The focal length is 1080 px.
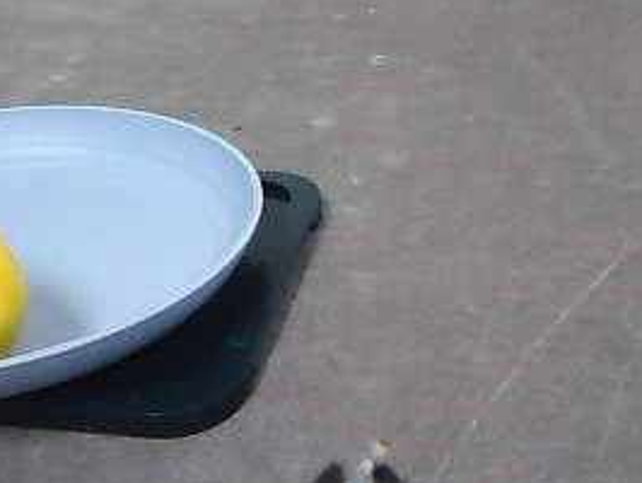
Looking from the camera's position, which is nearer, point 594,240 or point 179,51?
point 594,240

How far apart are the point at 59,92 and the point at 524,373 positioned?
1.054 ft

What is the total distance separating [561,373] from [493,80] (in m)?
0.248

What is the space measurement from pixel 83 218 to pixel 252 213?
87 millimetres

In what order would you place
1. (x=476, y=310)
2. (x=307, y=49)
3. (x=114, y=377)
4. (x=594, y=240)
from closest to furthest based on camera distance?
(x=114, y=377) < (x=476, y=310) < (x=594, y=240) < (x=307, y=49)

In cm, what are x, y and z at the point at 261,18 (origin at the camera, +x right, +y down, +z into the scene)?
(-3.5, -13.4, 65.9)

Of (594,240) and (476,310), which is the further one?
(594,240)

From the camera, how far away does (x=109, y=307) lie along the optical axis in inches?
15.23

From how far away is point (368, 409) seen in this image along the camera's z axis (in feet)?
1.114

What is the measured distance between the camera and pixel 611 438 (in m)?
0.321

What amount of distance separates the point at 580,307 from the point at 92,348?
169 millimetres

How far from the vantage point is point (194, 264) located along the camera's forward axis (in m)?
0.396

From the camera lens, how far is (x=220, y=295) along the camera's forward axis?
390 mm

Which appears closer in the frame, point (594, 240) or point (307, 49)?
point (594, 240)

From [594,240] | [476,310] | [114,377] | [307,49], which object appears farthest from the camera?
[307,49]

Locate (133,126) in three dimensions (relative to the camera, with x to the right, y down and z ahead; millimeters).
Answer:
(-79, -48, 464)

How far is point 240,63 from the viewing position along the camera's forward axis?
23.54 inches

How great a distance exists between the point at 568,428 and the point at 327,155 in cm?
20.8

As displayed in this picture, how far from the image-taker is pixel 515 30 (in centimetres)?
62.5

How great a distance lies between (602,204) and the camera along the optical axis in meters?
0.444

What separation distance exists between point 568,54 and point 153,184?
0.260m

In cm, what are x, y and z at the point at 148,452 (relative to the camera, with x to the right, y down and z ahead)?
(-5.2, 6.4, 32.8)

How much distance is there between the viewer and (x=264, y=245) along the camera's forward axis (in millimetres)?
419
